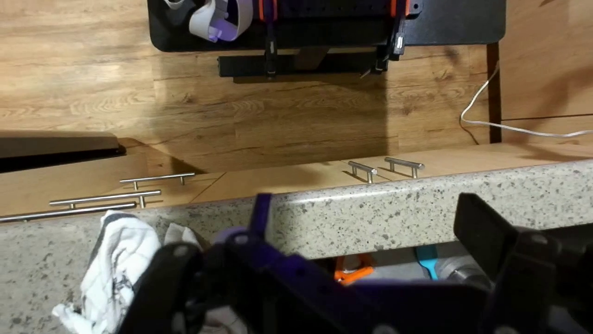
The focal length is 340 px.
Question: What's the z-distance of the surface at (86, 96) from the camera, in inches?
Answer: 49.8 in

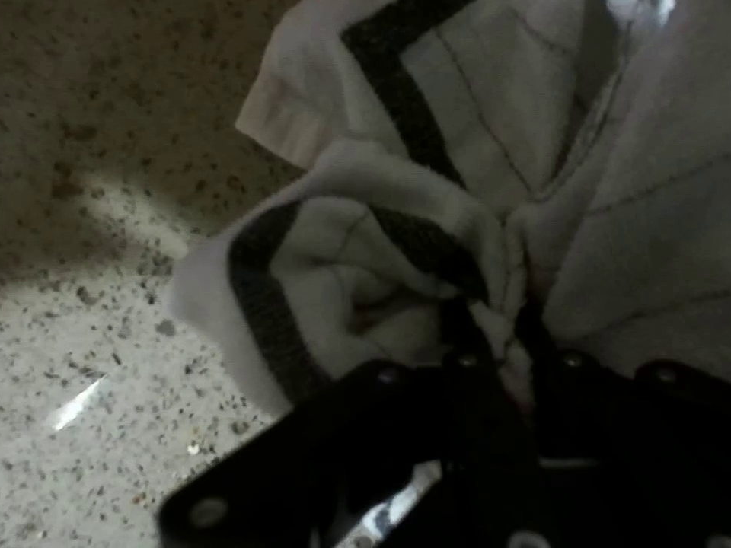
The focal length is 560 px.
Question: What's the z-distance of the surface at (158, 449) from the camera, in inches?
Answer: 8.7 in

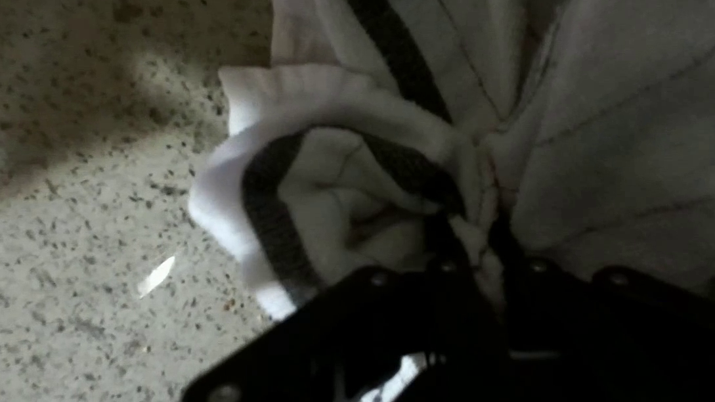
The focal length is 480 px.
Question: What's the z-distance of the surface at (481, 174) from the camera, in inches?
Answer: 5.8 in

